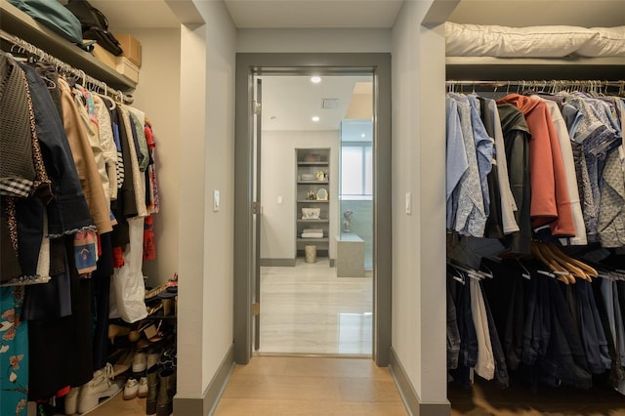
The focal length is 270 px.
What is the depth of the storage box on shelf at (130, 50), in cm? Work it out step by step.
Opposite edges: (127, 33), (137, 67)
Physical span across the line of sight ~ 23.6 cm
Span in pixels = sqrt((137 - 127)**2 + (67 - 33)**2) = 35 px
Depth = focal length * physical span / span in pixels = 270 * 23.6 / 35 = 182.1 cm
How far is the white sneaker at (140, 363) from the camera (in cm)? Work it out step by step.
Opposite edges: (139, 351), (139, 372)
Physical span across the line of sight ~ 12.8 cm
Span in pixels = 372 - 351 = 21 px
Depth = focal length * physical span / span in pixels = 270 * 12.8 / 21 = 164.6 cm
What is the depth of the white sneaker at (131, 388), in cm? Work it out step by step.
Opposite edges: (132, 377), (129, 399)
Physical span across the line of sight ~ 13.1 cm
Span in pixels = sqrt((132 - 129)**2 + (399 - 377)**2) = 22 px
Depth = focal length * physical span / span in pixels = 270 * 13.1 / 22 = 160.8 cm
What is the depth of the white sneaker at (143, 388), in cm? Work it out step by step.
Opposite edges: (144, 376), (141, 398)
Physical span across the line of sight ~ 12.7 cm
Span in pixels = sqrt((144 - 141)**2 + (398 - 376)**2) = 22 px
Depth = focal length * physical span / span in pixels = 270 * 12.7 / 22 = 155.9 cm
